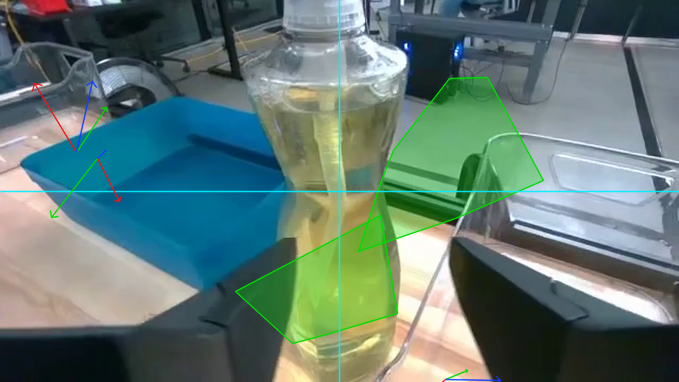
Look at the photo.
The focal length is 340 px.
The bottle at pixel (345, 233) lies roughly 4 cm from the fingertips.
